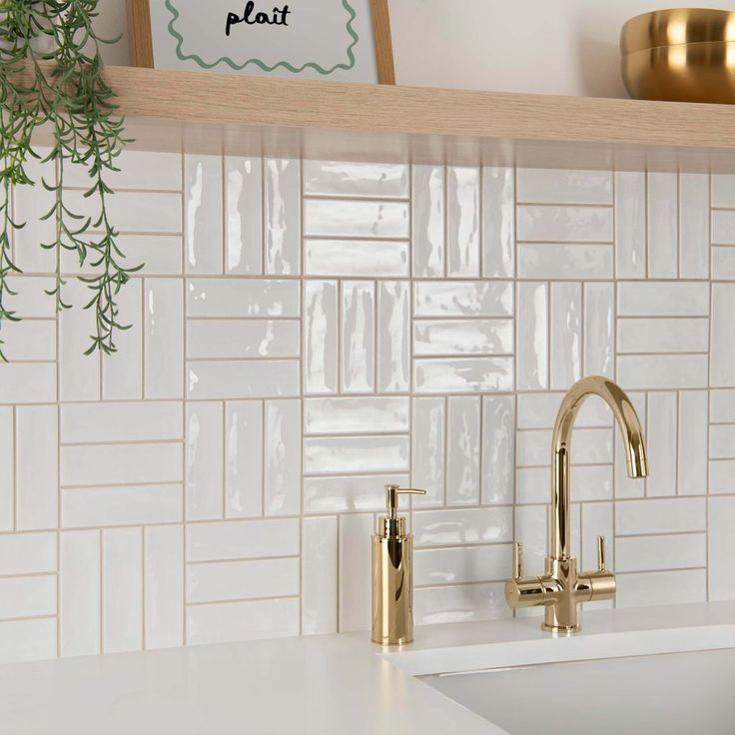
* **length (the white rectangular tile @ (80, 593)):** 0.15 metres
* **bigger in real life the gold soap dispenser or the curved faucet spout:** the curved faucet spout
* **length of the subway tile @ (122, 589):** 0.15 metres
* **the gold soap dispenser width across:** 0.05 metres
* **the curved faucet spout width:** 0.12 metres
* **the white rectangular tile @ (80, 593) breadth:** 0.05 metres
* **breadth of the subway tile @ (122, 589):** 0.05 metres
